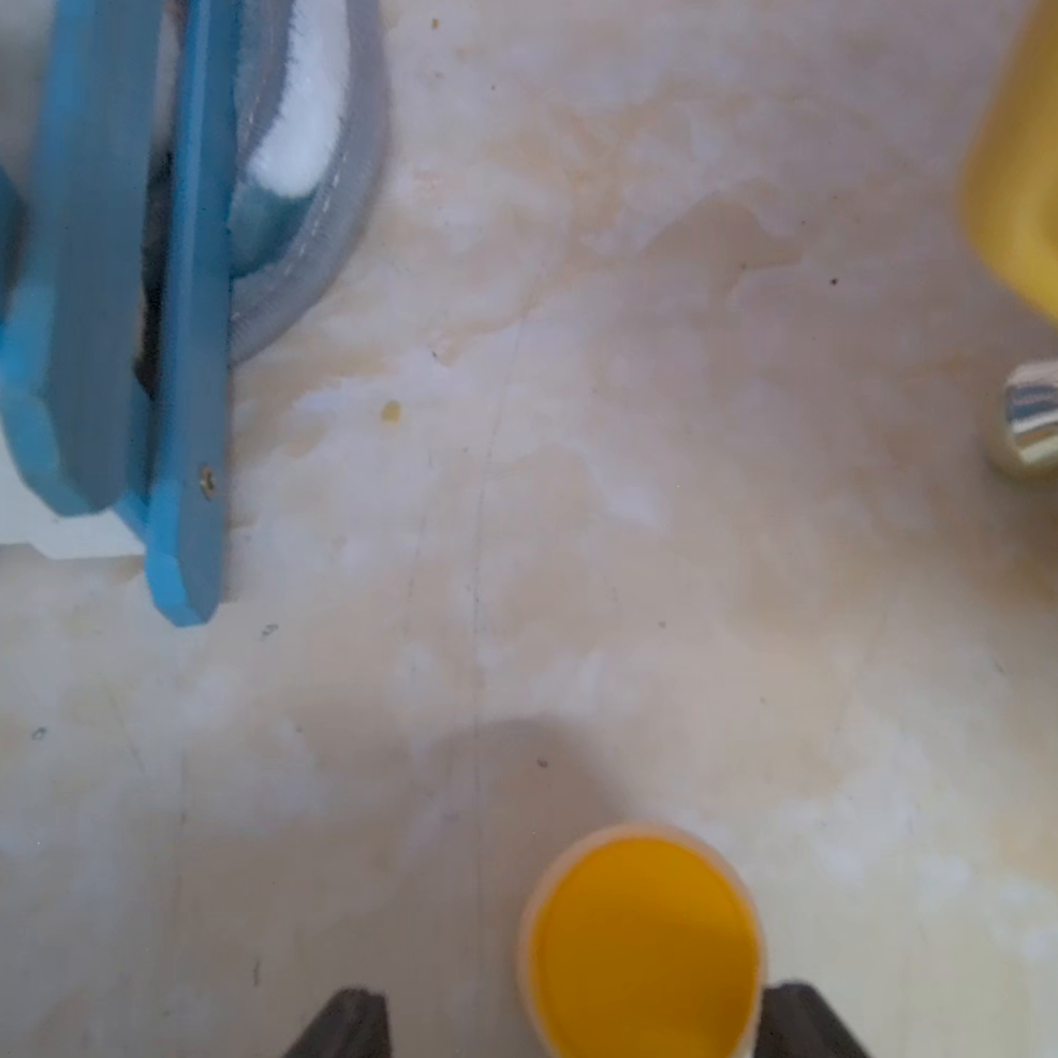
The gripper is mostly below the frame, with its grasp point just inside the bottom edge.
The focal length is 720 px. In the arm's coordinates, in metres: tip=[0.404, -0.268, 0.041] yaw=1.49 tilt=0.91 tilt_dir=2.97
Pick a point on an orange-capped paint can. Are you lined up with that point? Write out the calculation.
Orange-capped paint can: at (643, 965)
Spot straight below the gripper: (565, 1030)
Error right in the image ≈ 0.009 m
Error up in the image ≈ 0.008 m
Image right, in the arm's axes = (cos(yaw), sin(yaw)) = (cos(1.49), sin(1.49)) = (0.081, 0.997)
Image up, in the arm's axes = (-sin(yaw), cos(yaw)) = (-0.997, 0.081)
Move = error right · image right + error up · image up = 0.009 · (0.081, 0.997) + 0.008 · (-0.997, 0.081) = (-0.007, 0.010) m
New position = tip + move = (0.404, -0.268) + (-0.007, 0.010) = (0.397, -0.258) m
Distance to move = √((-0.007)² + 0.010²) = 0.012 m
Lined up (within 0.02 m)? 0.012 < 0.02, so yes
